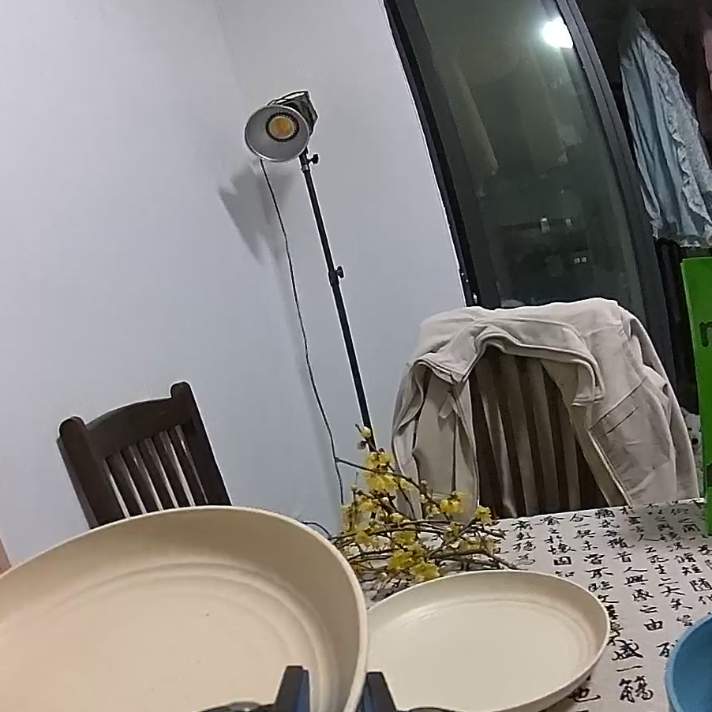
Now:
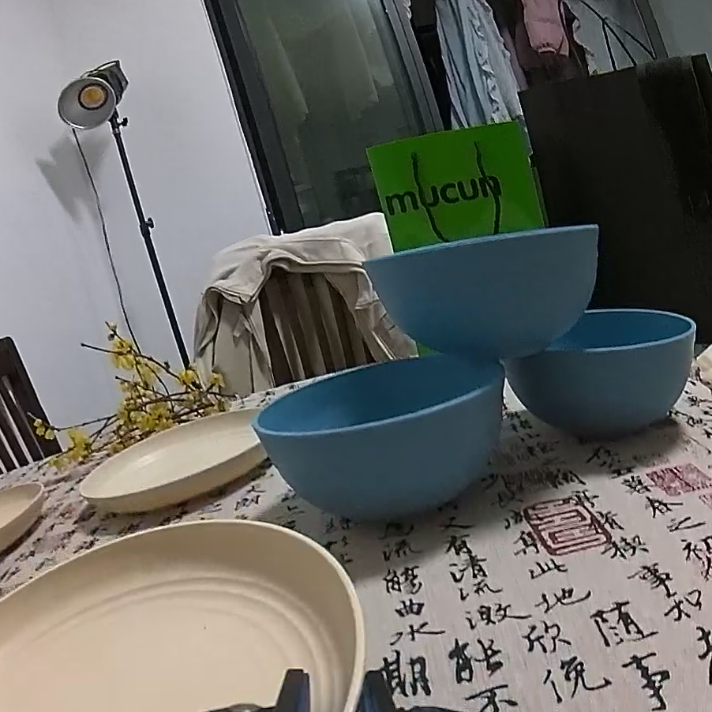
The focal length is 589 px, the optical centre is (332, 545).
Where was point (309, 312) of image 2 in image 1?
[520, 399]
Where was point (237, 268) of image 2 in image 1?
[448, 342]
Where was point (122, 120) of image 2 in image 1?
[312, 157]
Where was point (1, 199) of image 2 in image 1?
[181, 227]
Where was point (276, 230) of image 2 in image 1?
[473, 296]
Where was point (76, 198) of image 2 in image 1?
[258, 234]
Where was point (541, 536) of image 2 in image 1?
out of view
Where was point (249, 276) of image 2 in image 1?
[461, 353]
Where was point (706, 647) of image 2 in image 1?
out of view
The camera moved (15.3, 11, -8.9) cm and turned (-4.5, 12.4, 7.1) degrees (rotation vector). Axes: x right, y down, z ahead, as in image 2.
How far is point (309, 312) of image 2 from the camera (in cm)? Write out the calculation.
Same point in image 1: (520, 399)
Lens distortion: too large to triangulate
Estimated depth ≈ 133.5 cm
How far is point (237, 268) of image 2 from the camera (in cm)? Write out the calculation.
Same point in image 1: (448, 342)
Lens distortion: too large to triangulate
Estimated depth ≈ 125.1 cm
